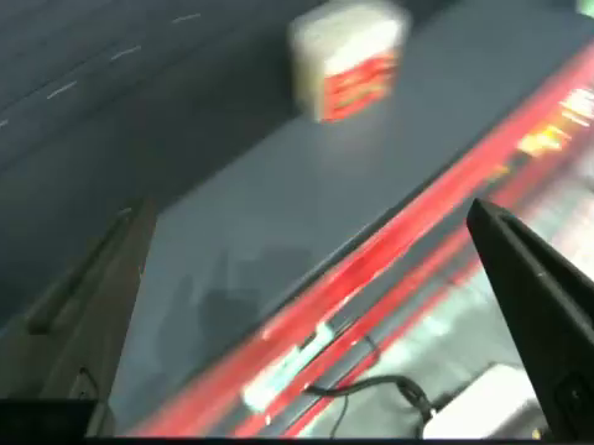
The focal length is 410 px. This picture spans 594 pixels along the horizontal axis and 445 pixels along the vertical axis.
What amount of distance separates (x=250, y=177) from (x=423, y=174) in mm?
158

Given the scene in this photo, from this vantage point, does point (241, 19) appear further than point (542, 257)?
Yes

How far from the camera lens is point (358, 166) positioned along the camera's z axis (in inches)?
14.70

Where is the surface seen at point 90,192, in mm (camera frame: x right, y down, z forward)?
(-206, -30, 399)

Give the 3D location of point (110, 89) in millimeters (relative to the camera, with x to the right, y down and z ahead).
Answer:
(-201, -143, 432)

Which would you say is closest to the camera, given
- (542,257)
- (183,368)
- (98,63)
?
(542,257)

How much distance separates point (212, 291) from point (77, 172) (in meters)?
0.20

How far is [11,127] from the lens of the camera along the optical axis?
392mm

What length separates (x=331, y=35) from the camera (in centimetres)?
34.1

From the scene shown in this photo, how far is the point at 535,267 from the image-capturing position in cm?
10.2

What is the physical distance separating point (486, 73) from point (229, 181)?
0.904 feet

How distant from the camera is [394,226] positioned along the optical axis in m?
0.36

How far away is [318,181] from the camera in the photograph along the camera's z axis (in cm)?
37.4

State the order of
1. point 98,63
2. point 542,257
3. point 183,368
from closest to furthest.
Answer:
1. point 542,257
2. point 183,368
3. point 98,63

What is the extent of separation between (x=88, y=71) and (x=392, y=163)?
0.32 metres

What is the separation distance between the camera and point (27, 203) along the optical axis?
401 mm

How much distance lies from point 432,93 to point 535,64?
0.11 meters

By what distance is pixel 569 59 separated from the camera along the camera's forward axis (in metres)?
0.41

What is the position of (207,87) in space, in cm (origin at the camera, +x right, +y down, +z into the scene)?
(-9.9, -15.0, 44.9)

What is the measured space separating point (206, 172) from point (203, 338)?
162 mm

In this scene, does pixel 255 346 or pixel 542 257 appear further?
pixel 255 346

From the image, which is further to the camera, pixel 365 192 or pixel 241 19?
pixel 241 19

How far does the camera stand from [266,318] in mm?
325
